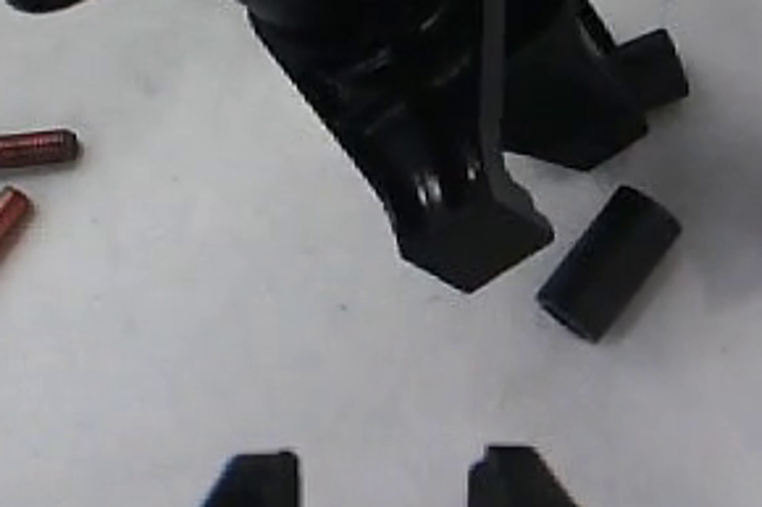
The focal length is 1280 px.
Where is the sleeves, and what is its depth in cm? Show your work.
Position in the image: (613, 264)
Endpoints: (562, 326), (655, 202)
Size in pixels = √((655 − 562)² + (326 − 202)²) = 155 px
Actual size ≈ 3.6 cm
Depth = focal length × actual size / size in pixels = 1280 × 3.6 / 155 = 29.7 cm
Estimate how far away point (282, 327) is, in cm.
32.7
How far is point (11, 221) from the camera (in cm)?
36.4
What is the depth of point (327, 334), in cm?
32.2
